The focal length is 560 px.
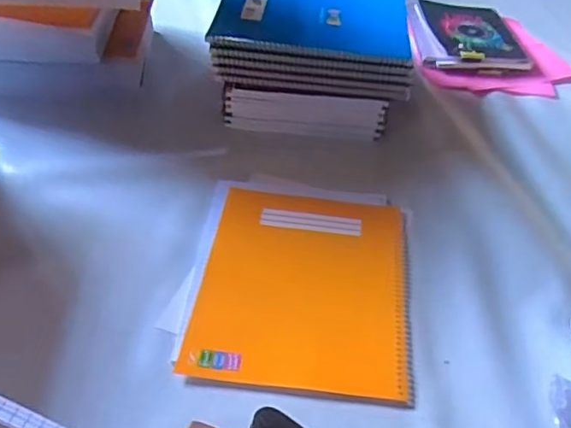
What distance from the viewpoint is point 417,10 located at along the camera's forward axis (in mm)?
970

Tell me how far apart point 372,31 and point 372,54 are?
4.8cm

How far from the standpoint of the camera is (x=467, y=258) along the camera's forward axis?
59.2cm

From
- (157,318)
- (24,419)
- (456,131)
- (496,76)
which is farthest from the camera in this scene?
(496,76)

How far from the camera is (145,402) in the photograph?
1.503 feet

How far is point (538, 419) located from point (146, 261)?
0.391 meters

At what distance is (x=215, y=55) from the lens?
0.685m

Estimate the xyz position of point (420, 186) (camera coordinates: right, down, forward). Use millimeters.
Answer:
(166, -33, 674)

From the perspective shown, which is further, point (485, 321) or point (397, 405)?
point (485, 321)

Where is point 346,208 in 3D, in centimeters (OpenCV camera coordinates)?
(7.1, -0.7, 63.7)

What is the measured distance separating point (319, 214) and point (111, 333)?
25.2cm

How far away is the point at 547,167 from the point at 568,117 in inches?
5.64

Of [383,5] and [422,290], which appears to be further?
[383,5]

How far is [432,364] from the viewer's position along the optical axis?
491 mm

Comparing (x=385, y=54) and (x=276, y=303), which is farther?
(x=385, y=54)

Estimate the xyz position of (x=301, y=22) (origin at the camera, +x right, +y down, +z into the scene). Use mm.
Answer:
(21, -243, 721)

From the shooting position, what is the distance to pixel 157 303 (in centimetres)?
52.8

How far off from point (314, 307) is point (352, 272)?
2.40 inches

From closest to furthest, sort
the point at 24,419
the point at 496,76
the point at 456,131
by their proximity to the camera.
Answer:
the point at 24,419
the point at 456,131
the point at 496,76

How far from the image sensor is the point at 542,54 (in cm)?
89.6

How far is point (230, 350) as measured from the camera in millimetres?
488

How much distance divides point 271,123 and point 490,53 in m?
0.383

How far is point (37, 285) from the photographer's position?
1.781ft
